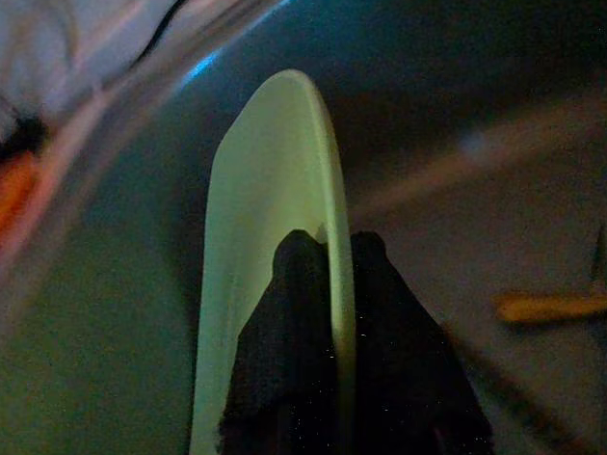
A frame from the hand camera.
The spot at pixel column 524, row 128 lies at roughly 26.7cm from the camera.
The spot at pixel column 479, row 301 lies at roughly 24.4cm from the camera.
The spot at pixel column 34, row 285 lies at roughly 20.7cm from the camera.
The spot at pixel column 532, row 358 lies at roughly 21.5cm from the camera.
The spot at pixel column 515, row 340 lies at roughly 22.3cm from the camera.
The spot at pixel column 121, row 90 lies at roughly 32.9cm from the camera.
